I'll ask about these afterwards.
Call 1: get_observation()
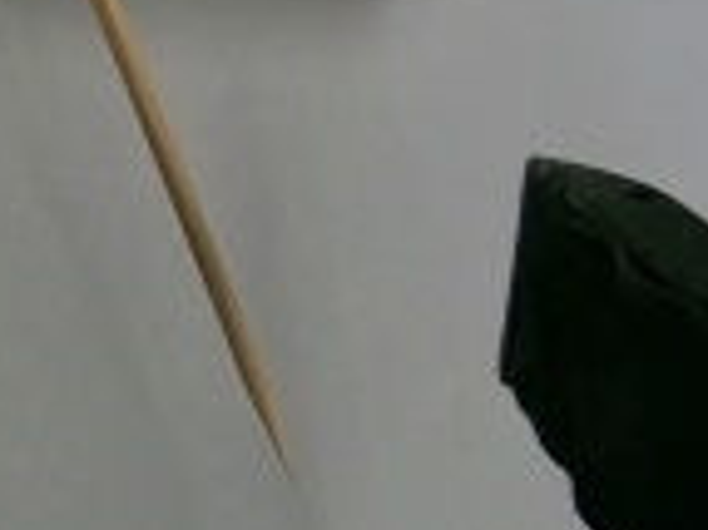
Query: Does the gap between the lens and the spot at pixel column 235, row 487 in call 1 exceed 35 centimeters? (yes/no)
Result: No
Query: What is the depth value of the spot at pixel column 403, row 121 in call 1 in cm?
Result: 24.5
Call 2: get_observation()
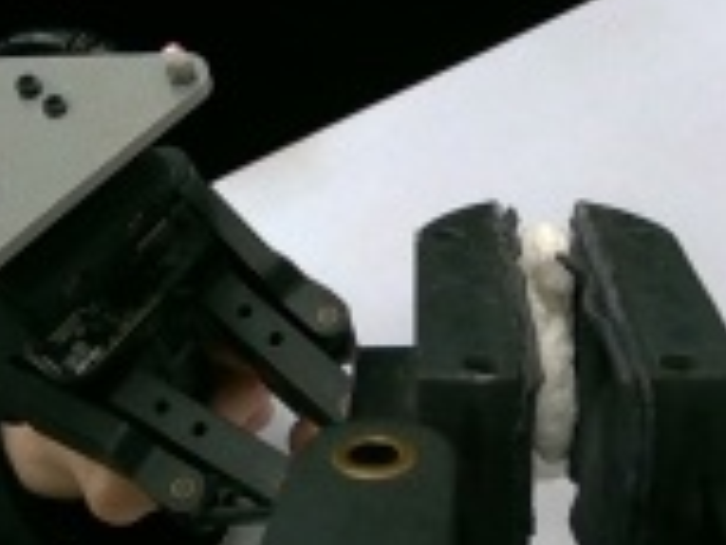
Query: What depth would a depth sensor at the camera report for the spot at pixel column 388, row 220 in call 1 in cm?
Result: 23.5
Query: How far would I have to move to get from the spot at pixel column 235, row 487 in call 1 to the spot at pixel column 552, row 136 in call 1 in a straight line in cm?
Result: 14.9
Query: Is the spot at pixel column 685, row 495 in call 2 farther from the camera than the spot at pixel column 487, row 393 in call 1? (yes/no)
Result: No
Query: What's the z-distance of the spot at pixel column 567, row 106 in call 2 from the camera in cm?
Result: 46.0
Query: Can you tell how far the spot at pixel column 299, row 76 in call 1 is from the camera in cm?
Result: 21.8
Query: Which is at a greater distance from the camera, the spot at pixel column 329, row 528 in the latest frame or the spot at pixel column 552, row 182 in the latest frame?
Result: spot at pixel column 552, row 182 in the latest frame
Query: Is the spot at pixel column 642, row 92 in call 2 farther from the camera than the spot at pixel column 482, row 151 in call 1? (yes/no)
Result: Yes
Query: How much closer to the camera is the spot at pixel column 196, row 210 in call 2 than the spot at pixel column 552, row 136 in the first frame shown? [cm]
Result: 5.8
